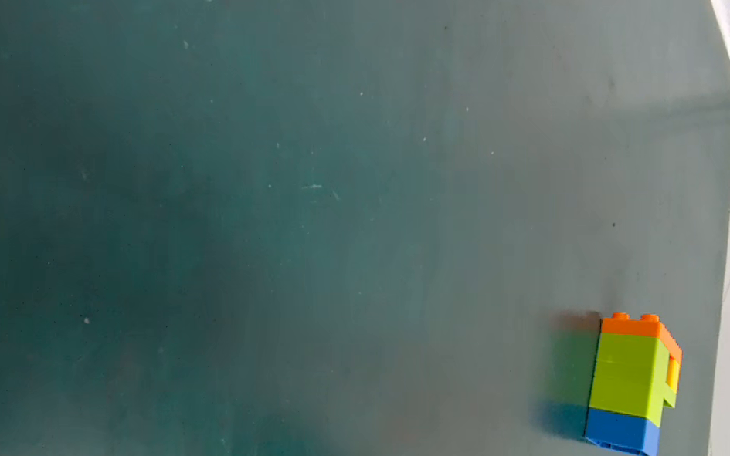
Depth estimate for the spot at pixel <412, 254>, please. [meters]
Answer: I'd say 0.21 m.
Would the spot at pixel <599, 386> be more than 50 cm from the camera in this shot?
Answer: no
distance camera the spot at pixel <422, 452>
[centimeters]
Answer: It's roughly 21 cm from the lens.
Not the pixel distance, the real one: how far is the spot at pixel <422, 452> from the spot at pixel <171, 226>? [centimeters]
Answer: Estimated: 14 cm.
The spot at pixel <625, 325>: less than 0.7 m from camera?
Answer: yes
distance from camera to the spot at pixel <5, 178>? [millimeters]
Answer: About 94 mm from the camera.
